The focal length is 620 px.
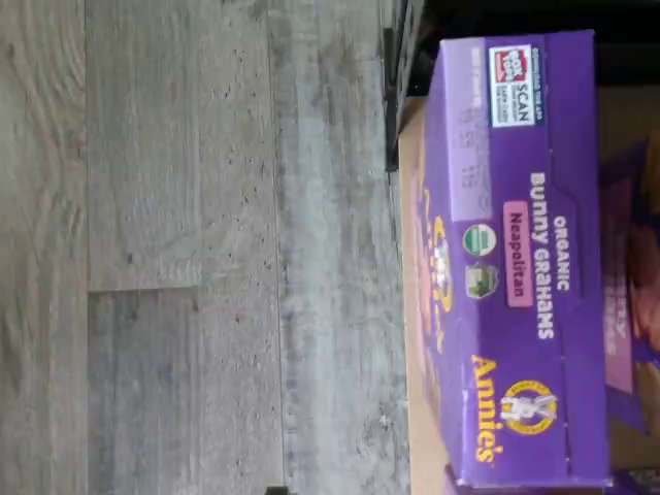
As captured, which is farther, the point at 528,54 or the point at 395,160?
the point at 395,160

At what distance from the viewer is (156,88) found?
48.0cm

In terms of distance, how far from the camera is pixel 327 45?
1.577 feet

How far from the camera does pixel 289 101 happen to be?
47.7 cm

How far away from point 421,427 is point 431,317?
0.478ft

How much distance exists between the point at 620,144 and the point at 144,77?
1.127ft

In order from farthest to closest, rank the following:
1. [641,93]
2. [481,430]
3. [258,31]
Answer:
[258,31] → [641,93] → [481,430]

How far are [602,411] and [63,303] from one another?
40.1cm

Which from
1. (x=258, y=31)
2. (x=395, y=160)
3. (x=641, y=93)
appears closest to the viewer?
(x=641, y=93)

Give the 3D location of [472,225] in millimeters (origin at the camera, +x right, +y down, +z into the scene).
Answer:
(41, -10, 189)

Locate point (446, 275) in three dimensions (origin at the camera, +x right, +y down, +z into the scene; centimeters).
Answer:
(3.7, 0.6, 21.2)

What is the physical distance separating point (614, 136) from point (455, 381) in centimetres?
25.3

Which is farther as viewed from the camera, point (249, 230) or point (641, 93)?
point (249, 230)

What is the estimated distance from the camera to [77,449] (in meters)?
0.457

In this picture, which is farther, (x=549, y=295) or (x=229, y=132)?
(x=229, y=132)

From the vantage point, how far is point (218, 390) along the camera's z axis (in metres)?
0.458

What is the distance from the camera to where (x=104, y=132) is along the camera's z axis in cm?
47.9

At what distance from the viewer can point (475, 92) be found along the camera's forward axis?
0.191 m

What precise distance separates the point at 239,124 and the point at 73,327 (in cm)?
19.6

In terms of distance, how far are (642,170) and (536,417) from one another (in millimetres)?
156

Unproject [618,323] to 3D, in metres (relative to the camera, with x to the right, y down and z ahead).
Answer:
(0.139, 0.032, 0.312)

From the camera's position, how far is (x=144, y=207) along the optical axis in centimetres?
47.2

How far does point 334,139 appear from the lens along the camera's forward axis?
47.4 cm
